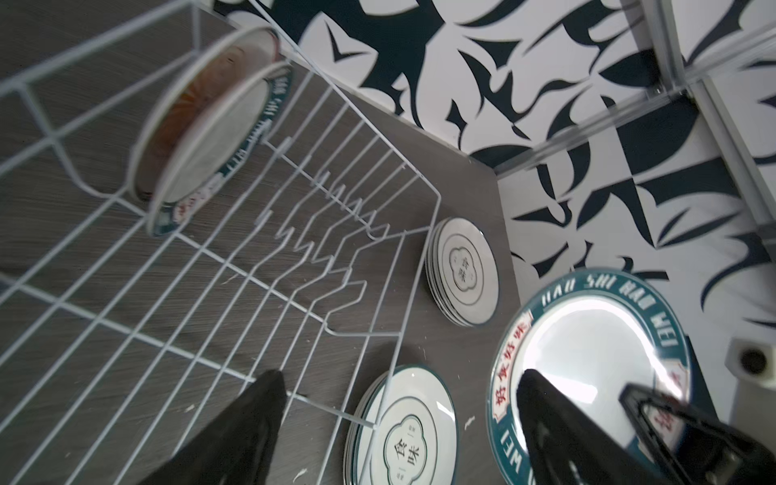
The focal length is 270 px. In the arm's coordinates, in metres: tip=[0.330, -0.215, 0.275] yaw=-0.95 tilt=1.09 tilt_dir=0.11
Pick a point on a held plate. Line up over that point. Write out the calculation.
Held plate: at (587, 344)
Going straight down, the gripper lands at: (219, 370)
Error right in the picture ≈ 0.203 m
Error up in the picture ≈ 0.019 m
Picture right, in the arm's axes = (cos(yaw), sin(yaw)) = (cos(-0.95), sin(-0.95)) = (0.582, -0.813)
Picture up, in the arm's axes = (-sin(yaw), cos(yaw)) = (0.813, 0.582)
Move = error right · picture right + error up · picture up = 0.203 · (0.582, -0.813) + 0.019 · (0.813, 0.582) = (0.134, -0.154) m
New position = tip + move = (0.330, -0.215) + (0.134, -0.154) = (0.464, -0.369) m
Length of the move = √(0.134² + (-0.154)²) = 0.204 m
Lined up already (within 0.02 m)? 0.204 ≥ 0.02, so no
